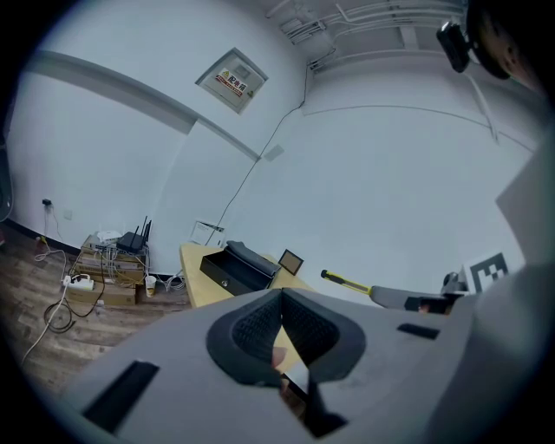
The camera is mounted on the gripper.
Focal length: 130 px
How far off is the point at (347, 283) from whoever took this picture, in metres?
0.200 m
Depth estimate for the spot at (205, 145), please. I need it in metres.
0.889 m
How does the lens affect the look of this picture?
It gives a wide, curved fisheye view with dark corners.
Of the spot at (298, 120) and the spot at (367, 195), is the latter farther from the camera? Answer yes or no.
No
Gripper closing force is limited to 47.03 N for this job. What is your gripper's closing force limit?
47.03 N
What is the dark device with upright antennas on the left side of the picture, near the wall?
It looks like a black wireless router.
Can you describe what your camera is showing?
A fisheye view past black gripper fingers shows a room with pale walls and a wood-look floor, a light wooden table with a black box on it, and a pile of boxes, cables and electronics to the left.
